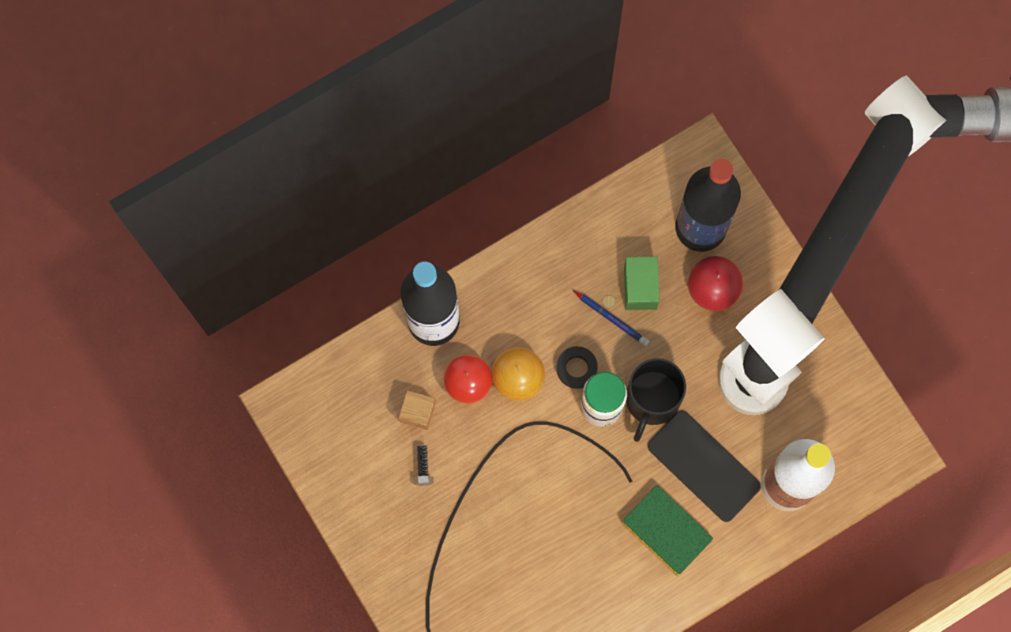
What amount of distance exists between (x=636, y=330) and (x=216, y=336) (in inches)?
36.87

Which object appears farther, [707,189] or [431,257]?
[431,257]

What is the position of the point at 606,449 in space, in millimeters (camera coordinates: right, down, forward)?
(145, 192, 2885)

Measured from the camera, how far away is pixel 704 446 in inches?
113.37

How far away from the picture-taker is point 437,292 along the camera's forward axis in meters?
2.698

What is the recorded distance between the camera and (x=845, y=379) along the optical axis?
2.907 metres

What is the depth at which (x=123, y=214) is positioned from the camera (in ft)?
9.013

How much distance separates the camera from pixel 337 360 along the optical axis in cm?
291.6

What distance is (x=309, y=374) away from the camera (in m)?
2.912

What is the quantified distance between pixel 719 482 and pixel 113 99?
1420mm

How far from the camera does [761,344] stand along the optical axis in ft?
8.184

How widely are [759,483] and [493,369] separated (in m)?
0.412

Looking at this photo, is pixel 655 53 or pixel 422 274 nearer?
pixel 422 274

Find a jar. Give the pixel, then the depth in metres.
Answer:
(603, 399), 2.775 metres

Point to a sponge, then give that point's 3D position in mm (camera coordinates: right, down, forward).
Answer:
[667,530], at (227, 301, 2827)

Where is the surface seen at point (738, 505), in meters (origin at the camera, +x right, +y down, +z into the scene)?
(0.332, 0.269, 2.862)

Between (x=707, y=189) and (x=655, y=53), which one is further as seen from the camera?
(x=655, y=53)

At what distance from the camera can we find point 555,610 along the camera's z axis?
111.82 inches

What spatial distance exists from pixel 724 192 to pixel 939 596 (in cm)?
65.5
